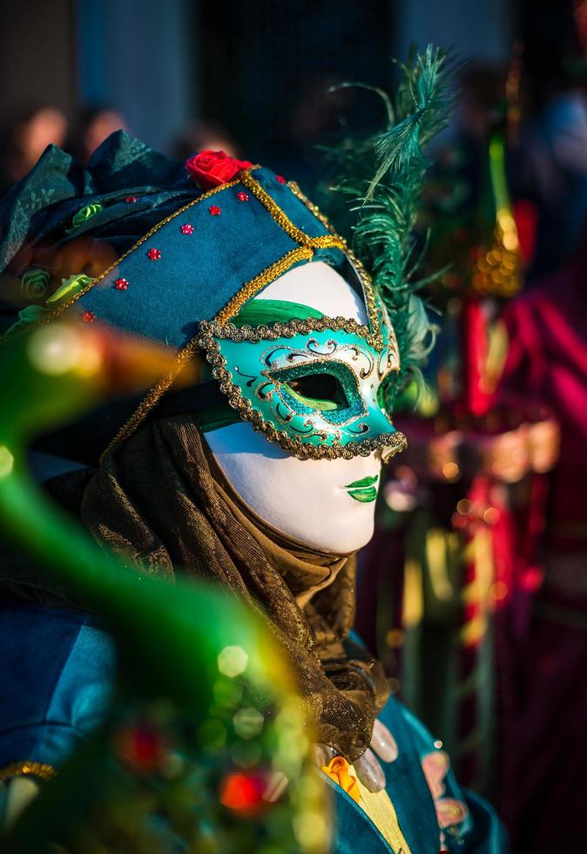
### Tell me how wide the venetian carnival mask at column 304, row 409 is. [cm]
13.2 cm

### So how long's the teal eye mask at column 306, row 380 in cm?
16.9 cm

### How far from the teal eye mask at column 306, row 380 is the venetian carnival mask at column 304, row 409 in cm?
3.2 cm

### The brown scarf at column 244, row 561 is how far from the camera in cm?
107.8 cm

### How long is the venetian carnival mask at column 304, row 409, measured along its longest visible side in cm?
20.8 cm

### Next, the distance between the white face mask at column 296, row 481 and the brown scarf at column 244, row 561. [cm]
7.1 cm

